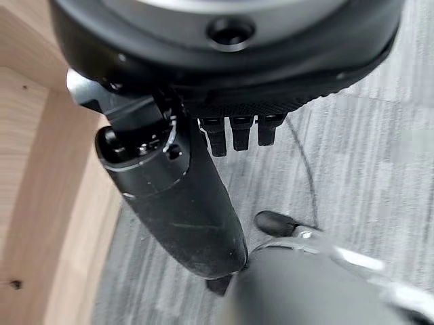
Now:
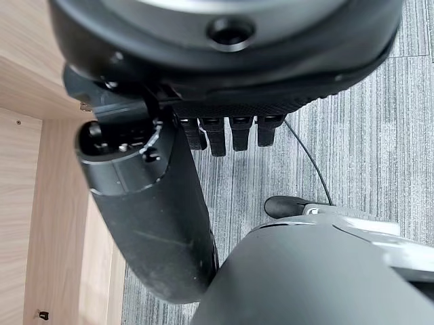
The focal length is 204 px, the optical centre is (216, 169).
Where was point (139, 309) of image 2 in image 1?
[113, 295]
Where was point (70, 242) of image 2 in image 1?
[55, 217]
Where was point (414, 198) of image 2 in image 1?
[398, 238]
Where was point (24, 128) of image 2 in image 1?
[28, 94]
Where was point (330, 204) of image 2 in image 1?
[319, 228]
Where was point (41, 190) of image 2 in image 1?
[34, 160]
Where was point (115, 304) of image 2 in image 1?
[90, 286]
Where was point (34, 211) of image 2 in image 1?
[23, 179]
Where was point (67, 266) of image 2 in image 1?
[48, 241]
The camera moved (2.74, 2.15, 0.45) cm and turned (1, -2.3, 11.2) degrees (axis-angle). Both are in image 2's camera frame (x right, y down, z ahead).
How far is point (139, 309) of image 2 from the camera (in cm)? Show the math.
Match in image 1: (113, 295)
Lens distortion: small
Corrected for the turn = (113, 295) rotated by (-1, 2.3, -11.2) degrees = (148, 315)
Parallax in x = 148 - 139 = 9 px, too small to triangulate
Depth ≈ 63.4 cm
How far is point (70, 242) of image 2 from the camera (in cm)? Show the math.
Match in image 1: (55, 217)
Lens distortion: small
Corrected for the turn = (55, 217) rotated by (-1, 2.3, -11.2) degrees = (79, 248)
Parallax in x = 79 - 70 = 9 px, too small to triangulate
Depth ≈ 61.6 cm
